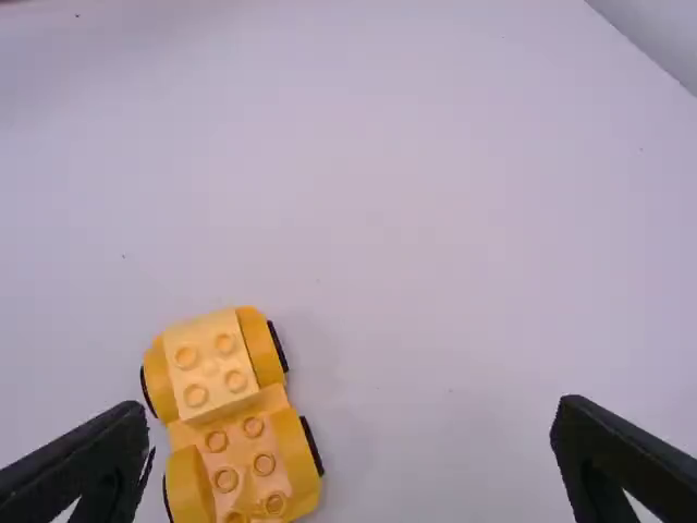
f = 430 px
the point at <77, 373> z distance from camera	20.6 centimeters
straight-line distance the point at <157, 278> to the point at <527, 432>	20.8 centimeters
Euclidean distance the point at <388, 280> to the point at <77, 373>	16.4 centimeters
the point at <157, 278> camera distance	23.2 centimeters
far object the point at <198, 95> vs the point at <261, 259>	The point at <198, 95>
